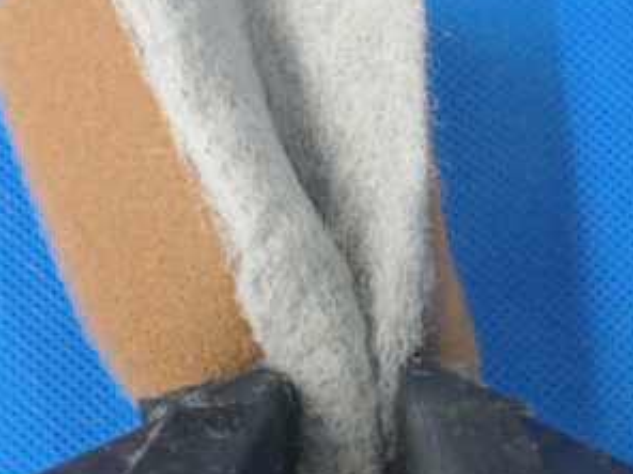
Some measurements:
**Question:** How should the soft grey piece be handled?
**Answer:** Grip it gently, without tearing it

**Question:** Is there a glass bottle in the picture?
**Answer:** No, there is no glass bottle in view.

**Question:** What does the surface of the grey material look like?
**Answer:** Fuzzy, like felt

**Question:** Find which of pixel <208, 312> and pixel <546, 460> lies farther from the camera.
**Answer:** Pixel <208, 312>

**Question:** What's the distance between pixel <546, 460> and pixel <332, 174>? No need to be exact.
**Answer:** 3 inches

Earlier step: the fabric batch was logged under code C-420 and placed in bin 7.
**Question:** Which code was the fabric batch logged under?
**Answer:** The fabric batch was logged under code C-420.

